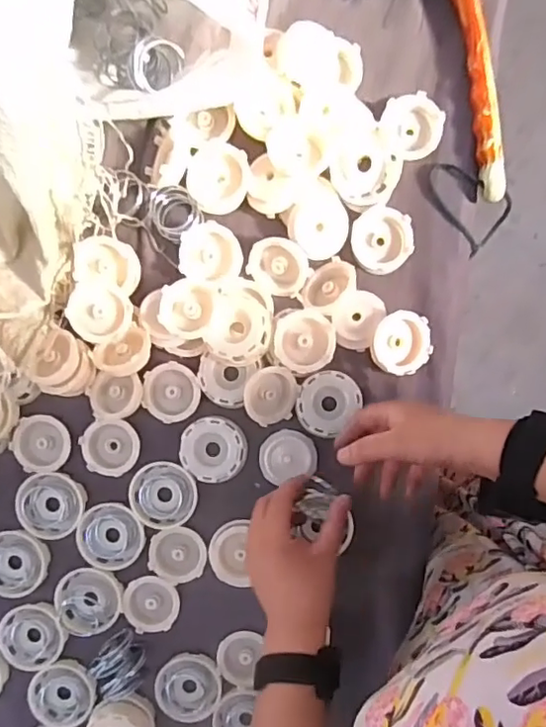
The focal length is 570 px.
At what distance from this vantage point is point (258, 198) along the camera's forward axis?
0.516 m

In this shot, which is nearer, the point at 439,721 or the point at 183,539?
the point at 439,721

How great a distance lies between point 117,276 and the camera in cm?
52.0

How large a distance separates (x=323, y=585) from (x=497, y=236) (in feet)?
2.785

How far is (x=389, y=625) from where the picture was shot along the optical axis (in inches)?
19.01

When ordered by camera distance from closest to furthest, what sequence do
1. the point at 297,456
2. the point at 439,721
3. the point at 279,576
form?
the point at 439,721 < the point at 279,576 < the point at 297,456

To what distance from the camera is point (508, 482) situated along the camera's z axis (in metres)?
0.406

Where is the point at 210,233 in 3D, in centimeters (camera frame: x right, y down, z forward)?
(-5.3, -10.3, 51.5)

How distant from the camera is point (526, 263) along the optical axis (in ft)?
3.477

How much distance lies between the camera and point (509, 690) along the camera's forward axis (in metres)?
0.212

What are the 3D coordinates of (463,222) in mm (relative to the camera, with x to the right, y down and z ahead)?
(165, -114, 514)

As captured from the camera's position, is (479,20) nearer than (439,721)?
No

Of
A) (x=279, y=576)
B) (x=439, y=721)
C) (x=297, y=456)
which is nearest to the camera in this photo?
(x=439, y=721)

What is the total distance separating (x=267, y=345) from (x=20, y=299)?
0.693ft

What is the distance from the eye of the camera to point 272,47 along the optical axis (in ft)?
1.751

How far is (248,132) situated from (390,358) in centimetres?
22.8

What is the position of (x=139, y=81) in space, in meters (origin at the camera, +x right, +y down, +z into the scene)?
(-0.106, -0.219, 0.511)

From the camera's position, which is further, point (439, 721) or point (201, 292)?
point (201, 292)

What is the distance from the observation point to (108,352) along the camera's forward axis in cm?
51.7

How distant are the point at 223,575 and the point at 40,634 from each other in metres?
0.184

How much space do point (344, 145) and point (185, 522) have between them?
35.5cm

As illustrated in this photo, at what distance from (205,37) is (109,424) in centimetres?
33.8

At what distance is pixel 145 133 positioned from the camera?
0.555 metres
